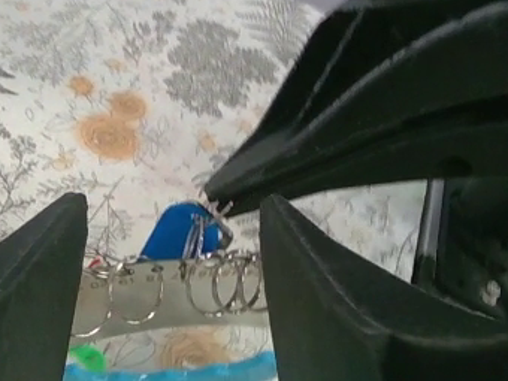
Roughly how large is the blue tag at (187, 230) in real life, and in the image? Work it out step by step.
Actual size ≈ 2.5 cm
Edges: (153, 230), (223, 230)
Apparent size = 223 - 153 = 70 px
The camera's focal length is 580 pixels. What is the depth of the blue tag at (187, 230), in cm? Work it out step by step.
Depth = focal length × actual size / apparent size = 580 × 2.5 / 70 = 20.7 cm
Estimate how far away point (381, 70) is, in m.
0.148
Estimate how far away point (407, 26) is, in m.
0.167
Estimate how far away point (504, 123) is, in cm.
13.5
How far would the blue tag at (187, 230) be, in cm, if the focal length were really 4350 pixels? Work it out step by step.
Depth = focal length × actual size / apparent size = 4350 × 2.5 / 70 = 155.4 cm
